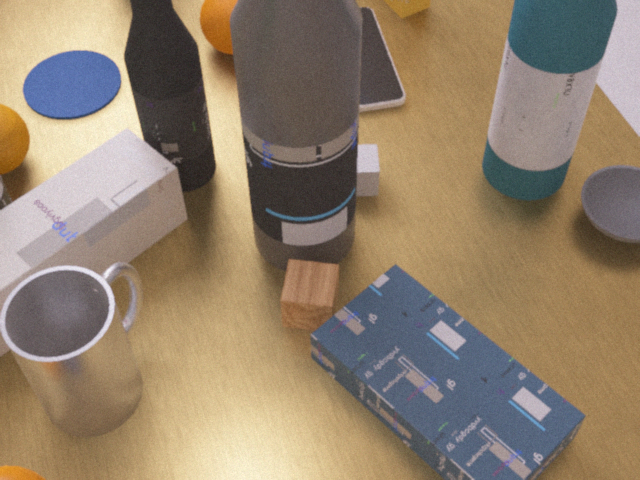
[request] How far back from the lens is the mug at (x=65, y=325)? Measure in m. A rough figure will do.
[reply] 0.67 m
[request] So how far away from us is the coaster at (x=72, y=84) in this picture? Measure in m. A rough figure will do.
[reply] 0.89 m
[request] From the camera, how far is the box at (x=443, y=384)? Measure in m. A rough figure will do.
[reply] 0.65 m
[request] Depth of the cube at (x=309, y=294) from the viewer? Measure in m. A rough figure will do.
[reply] 0.69 m
[request] Check which of the spot at (x=296, y=149) and the spot at (x=153, y=186) is farther from the camera.
[reply] the spot at (x=153, y=186)
[request] I'd like to know which is nearer the camera: the spot at (x=94, y=372) or the spot at (x=164, y=174).
[reply] the spot at (x=94, y=372)
[request] From the camera, how far is the spot at (x=150, y=111)? Measure in m. A rough figure will do.
[reply] 0.73 m
